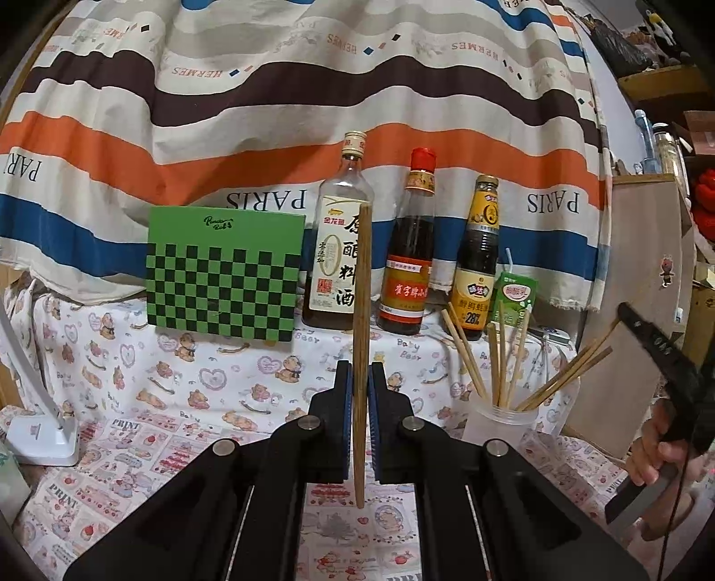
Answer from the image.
Where in the image do you see the translucent cup, and how far from the camera (in centimetres)?
(498, 423), 26 centimeters
is the spot at pixel (186, 195) closer than 13 centimeters to the camera
no
Quick sanity check: the spot at pixel (413, 266) more than 22 centimeters out from the camera?
yes
Locate the green drink carton with one point.
(514, 300)
